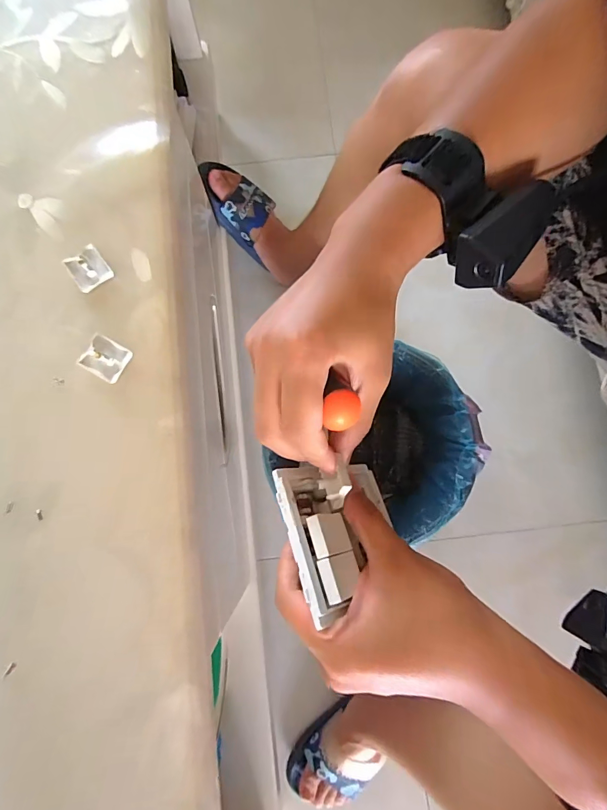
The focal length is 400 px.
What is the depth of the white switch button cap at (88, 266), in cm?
32.2
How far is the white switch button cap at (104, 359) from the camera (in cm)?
30.7
